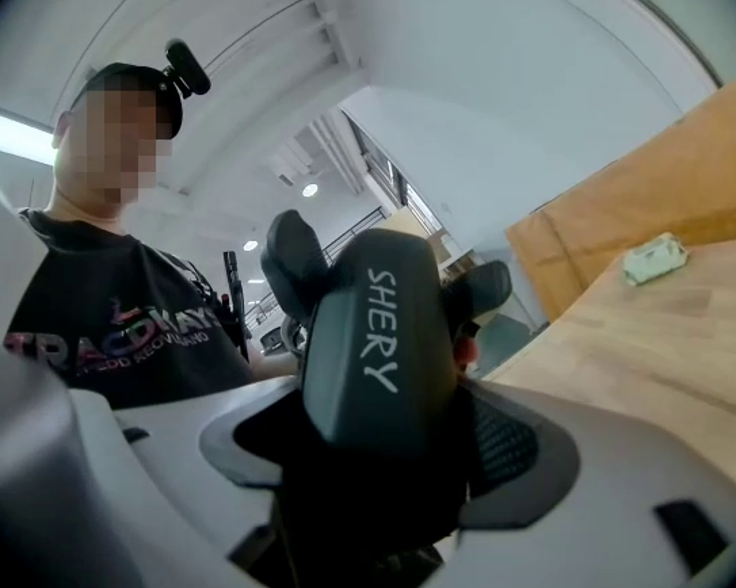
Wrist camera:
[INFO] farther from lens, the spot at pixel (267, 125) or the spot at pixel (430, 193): The spot at pixel (430, 193).
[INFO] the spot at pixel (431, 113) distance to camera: 97 cm.
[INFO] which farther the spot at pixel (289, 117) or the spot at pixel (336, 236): The spot at pixel (336, 236).
